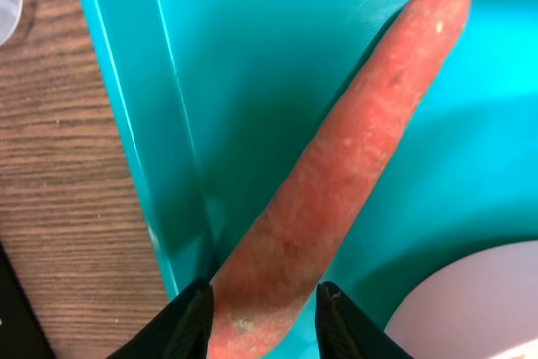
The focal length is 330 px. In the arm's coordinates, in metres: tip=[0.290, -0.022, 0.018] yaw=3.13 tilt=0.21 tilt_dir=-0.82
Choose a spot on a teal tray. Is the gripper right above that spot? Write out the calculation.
Teal tray: at (226, 70)
Spot straight below the gripper: (262, 295)
Gap right in the image ≈ -0.015 m
Gap up in the image ≈ 0.063 m
Image right, in the arm's axes = (cos(yaw), sin(yaw)) = (cos(3.13), sin(3.13)) = (-1.000, 0.012)
Image up, in the arm's axes = (-sin(yaw), cos(yaw)) = (-0.012, -1.000)
Move = gap right × image right + gap up × image up = -0.015 × (-1.000, 0.012) + 0.063 × (-0.012, -1.000) = (0.014, -0.063) m
New position = tip + move = (0.290, -0.022) + (0.014, -0.063) = (0.304, -0.085) m
Distance to move = √(0.014² + (-0.063)²) = 0.065 m
Lined up (within 0.02 m)? 0.065 ≥ 0.02, so no
